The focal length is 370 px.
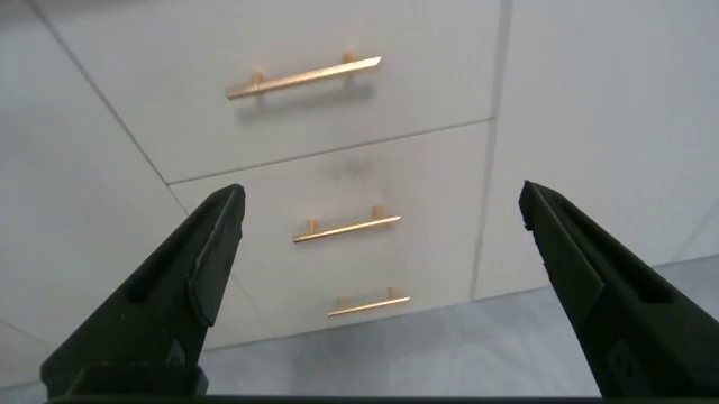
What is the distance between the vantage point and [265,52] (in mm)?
355

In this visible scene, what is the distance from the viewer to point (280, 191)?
1.576 feet

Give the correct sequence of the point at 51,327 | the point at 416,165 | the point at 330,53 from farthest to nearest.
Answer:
the point at 51,327 → the point at 416,165 → the point at 330,53

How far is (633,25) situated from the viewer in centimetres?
38.6

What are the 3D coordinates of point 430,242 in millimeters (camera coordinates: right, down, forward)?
(119, 67, 602)

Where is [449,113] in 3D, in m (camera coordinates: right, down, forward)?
(0.109, -0.104, 0.435)

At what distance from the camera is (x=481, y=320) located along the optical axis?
813mm

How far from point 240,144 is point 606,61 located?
16.78 inches

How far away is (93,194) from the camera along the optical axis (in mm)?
446

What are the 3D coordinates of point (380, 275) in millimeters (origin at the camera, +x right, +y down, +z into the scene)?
(39, 130, 649)

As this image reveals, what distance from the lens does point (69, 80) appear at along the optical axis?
1.141 feet

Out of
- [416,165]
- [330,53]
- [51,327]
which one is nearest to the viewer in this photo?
[330,53]

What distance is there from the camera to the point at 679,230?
0.70 metres

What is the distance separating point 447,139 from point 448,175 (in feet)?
0.20

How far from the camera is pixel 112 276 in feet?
1.84

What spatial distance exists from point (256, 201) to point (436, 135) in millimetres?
247

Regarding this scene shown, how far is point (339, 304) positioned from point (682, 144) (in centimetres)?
60.0

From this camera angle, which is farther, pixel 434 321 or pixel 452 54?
pixel 434 321

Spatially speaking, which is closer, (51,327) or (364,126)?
(364,126)

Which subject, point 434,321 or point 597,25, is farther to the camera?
point 434,321

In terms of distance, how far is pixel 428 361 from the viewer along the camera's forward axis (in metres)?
0.79

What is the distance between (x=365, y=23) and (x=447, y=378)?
69.9 cm

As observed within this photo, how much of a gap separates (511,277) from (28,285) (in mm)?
820
